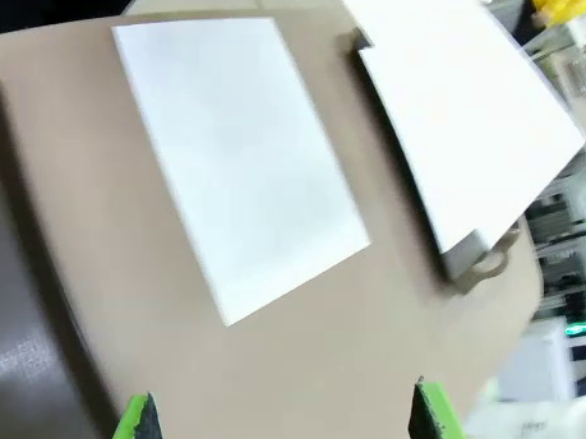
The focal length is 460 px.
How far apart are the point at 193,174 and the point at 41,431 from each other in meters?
0.251

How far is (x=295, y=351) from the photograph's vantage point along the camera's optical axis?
43.0 centimetres

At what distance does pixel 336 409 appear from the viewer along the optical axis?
44.6 centimetres

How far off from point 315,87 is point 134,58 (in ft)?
0.753

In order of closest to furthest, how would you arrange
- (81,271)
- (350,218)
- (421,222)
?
(81,271) < (350,218) < (421,222)

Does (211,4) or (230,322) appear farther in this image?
(211,4)

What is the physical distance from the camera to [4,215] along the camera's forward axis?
0.942 ft

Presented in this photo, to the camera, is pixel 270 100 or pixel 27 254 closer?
pixel 27 254

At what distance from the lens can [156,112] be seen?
1.307 ft

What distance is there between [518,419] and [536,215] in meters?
1.878

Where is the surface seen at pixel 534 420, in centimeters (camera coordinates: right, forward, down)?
(45.9, 72.6, 36.4)

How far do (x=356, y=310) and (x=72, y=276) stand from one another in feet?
0.991

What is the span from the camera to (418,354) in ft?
1.809

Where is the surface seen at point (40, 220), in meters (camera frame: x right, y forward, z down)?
(-0.173, 0.284, -0.002)

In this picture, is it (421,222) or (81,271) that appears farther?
(421,222)

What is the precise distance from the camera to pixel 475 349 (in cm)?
64.8

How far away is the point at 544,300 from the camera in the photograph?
239.7 cm

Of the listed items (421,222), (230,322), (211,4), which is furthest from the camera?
(211,4)

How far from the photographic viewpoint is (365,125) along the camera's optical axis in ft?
1.931

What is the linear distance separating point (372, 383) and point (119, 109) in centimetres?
38.4

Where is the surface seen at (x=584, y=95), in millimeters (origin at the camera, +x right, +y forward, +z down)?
(1474, 1963, -651)

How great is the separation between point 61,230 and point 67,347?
9.0 cm

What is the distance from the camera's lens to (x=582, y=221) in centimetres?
201.5
